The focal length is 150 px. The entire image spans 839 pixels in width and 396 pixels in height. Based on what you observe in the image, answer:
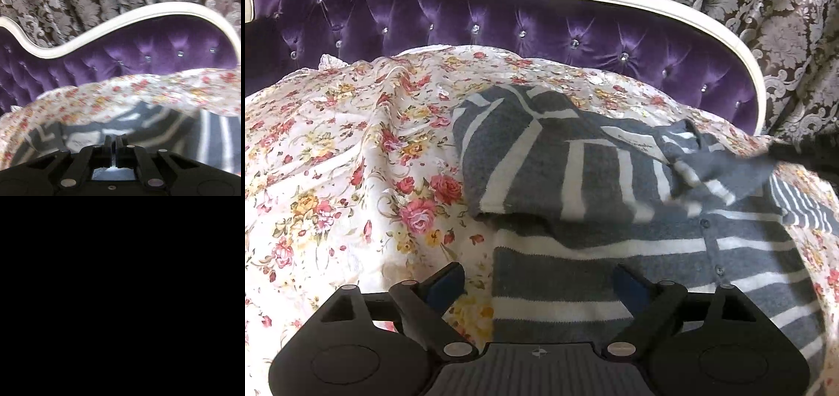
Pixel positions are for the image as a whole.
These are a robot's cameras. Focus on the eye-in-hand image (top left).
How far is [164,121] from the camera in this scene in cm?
24.4

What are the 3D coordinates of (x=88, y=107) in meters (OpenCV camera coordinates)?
(-0.084, 0.023, 0.382)

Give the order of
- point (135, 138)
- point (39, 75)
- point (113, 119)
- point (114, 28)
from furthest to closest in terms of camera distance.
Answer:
point (39, 75)
point (114, 28)
point (113, 119)
point (135, 138)

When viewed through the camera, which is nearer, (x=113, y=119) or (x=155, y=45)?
(x=113, y=119)

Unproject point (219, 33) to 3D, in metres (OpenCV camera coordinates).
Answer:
(0.277, -0.183, 0.319)

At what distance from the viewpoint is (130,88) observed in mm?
396

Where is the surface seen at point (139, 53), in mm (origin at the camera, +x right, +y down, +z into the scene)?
(54, -125, 403)

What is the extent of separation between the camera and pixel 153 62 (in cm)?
40.1

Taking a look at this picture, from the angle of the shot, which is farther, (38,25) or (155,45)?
(38,25)

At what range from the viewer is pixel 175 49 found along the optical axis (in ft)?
1.208

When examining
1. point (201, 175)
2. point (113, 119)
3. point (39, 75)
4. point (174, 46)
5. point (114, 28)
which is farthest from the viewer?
point (39, 75)

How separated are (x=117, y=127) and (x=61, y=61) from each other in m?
0.381

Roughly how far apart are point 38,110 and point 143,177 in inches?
19.96

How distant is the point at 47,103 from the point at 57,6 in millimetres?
353

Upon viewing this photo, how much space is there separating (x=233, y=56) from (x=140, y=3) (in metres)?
0.312

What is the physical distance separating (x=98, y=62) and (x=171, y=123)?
1.015 feet

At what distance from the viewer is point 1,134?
1.351ft

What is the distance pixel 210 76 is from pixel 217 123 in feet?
0.574

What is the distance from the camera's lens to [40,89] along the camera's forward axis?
1.942 ft

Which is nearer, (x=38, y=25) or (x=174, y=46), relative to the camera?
(x=174, y=46)

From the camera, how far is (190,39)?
346mm

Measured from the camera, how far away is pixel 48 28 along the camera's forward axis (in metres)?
0.515

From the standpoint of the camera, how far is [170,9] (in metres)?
0.340
